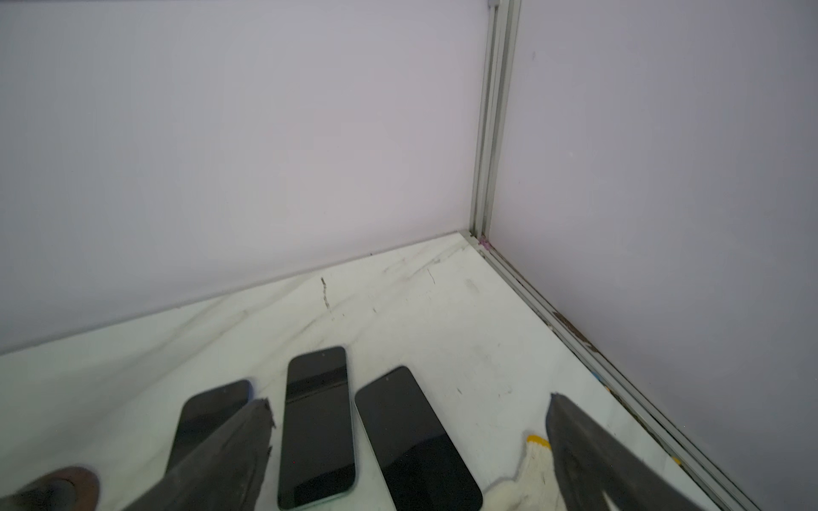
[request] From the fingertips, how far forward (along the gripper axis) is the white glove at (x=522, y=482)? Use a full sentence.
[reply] The axial distance from the jaws to the white glove at (x=522, y=482) is 0.079 m.
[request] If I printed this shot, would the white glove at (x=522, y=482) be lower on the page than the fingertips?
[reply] Yes.
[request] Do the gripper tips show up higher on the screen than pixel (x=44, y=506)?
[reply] Yes.
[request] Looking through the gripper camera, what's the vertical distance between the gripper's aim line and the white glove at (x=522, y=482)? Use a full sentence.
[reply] Relative to where the jaws point in the wrist view, the white glove at (x=522, y=482) is 0.196 m down.
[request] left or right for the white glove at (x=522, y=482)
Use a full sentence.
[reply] Aligning the TCP with the white glove at (x=522, y=482) requires a shift to the right.
